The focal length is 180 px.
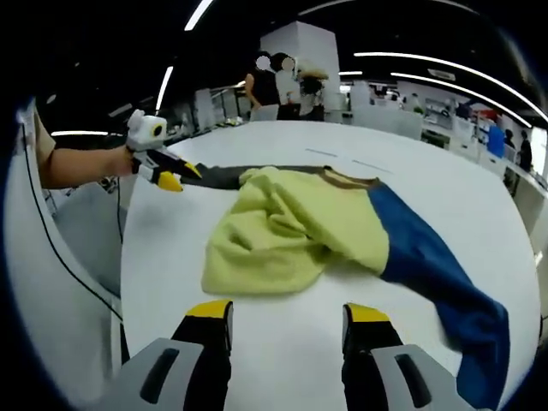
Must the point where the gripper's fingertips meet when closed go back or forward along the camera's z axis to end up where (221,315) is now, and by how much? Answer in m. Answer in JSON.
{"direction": "back", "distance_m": 0.044}

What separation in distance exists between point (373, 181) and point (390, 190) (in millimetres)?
42

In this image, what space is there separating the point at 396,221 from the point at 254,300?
207mm

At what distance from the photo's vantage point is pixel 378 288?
0.154 metres

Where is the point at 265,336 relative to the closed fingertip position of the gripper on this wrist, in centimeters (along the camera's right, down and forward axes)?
(-2.5, 4.9, 0.8)

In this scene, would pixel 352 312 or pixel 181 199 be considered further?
pixel 181 199

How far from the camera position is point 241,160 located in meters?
0.536

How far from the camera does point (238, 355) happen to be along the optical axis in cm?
12.1

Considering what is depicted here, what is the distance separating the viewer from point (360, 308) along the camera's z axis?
0.087 meters

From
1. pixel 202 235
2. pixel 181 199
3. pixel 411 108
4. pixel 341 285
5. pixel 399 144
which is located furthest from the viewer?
pixel 411 108

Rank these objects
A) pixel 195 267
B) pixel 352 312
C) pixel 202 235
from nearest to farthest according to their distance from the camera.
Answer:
pixel 352 312, pixel 195 267, pixel 202 235

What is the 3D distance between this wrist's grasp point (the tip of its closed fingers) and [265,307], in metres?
0.052

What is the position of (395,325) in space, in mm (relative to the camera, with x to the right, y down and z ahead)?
(103, 98, 119)

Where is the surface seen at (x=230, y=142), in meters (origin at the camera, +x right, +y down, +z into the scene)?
(-0.248, -0.369, 0.815)

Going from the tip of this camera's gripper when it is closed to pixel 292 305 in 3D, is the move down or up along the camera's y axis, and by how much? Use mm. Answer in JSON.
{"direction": "down", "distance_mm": 28}

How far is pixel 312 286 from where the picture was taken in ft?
0.561

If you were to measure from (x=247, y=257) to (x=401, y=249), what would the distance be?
16.0 cm

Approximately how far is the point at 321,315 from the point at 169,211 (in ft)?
1.168

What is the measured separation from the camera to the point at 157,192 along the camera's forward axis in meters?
0.456

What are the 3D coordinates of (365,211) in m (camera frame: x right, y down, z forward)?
(0.118, -0.008, 0.237)

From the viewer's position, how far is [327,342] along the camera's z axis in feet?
0.404

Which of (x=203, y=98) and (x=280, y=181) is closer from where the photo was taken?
(x=280, y=181)

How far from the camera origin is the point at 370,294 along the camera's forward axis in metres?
0.152

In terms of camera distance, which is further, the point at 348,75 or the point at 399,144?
the point at 348,75

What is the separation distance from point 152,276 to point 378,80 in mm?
6080

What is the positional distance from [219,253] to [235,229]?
0.033 m

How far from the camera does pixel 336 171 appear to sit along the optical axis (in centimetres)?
37.6
